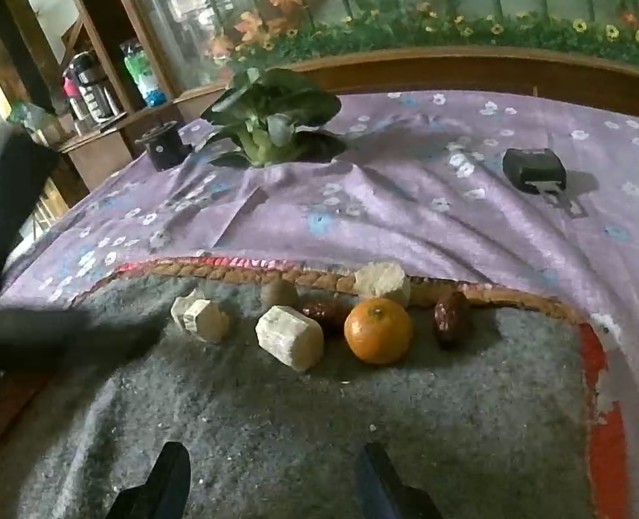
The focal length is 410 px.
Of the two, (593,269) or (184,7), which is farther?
(184,7)

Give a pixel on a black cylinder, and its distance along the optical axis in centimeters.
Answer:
[165,146], 57.6 centimeters

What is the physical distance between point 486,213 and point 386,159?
13.9cm

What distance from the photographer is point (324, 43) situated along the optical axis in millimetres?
1236

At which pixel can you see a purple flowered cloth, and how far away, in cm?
(461, 212), 30.6 cm

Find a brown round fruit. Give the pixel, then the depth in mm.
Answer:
(280,293), 234 mm

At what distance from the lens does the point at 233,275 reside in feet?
0.93

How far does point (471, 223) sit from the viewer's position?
0.29 m

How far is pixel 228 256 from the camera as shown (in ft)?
1.02

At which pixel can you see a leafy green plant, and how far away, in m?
[270, 120], 0.400 m

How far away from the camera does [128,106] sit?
1.54 metres

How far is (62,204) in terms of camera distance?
77.95 inches

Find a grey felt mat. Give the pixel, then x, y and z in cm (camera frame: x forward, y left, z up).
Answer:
(264, 410), at (19.2, 2.7, -7.5)

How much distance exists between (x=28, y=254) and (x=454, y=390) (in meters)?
0.58

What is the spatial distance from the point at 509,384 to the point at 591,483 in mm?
62

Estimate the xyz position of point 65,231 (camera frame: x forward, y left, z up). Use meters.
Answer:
(0.516, 0.367, 0.058)

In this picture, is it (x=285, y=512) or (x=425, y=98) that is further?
(x=425, y=98)

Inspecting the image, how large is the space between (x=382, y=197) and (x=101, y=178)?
1.71 meters

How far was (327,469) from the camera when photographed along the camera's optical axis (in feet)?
0.52

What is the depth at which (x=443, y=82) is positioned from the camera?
1133 mm

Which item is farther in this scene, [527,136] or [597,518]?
[527,136]

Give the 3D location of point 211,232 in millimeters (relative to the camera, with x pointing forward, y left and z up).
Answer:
(367, 98, 27)
